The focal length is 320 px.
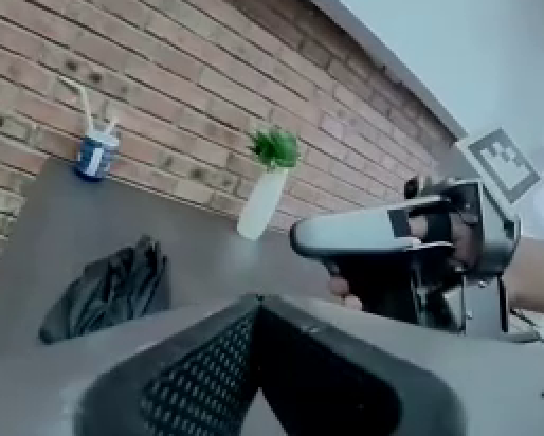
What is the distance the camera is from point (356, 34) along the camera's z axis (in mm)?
870

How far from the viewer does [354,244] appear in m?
0.206

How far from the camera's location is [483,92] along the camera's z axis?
129.3 cm

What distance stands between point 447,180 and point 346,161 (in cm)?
96.8

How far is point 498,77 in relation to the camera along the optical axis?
132.8cm

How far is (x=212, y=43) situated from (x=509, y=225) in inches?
30.80

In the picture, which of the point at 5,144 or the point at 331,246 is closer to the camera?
the point at 331,246

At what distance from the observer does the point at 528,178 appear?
207 mm

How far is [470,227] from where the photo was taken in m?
0.205

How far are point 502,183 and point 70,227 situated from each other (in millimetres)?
531

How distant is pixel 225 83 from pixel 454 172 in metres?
0.718

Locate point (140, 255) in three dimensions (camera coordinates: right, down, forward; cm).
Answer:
(-11.8, 3.6, 28.1)

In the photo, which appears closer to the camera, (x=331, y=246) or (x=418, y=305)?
(x=331, y=246)

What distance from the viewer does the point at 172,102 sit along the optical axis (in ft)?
2.469

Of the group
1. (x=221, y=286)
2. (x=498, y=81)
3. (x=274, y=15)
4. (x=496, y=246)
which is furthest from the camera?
(x=498, y=81)

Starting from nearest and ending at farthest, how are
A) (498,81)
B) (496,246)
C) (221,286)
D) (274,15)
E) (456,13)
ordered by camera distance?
(496,246) → (221,286) → (274,15) → (456,13) → (498,81)

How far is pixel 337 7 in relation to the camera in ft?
2.488

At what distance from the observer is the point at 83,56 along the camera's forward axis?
59.8 cm

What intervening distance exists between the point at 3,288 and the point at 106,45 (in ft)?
1.971

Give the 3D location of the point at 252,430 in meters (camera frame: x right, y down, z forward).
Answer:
(-0.016, 0.199, 0.283)

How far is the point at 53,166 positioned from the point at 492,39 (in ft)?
5.888

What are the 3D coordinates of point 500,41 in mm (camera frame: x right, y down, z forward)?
(1167, -819, 1238)

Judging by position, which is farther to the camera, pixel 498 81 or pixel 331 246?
pixel 498 81
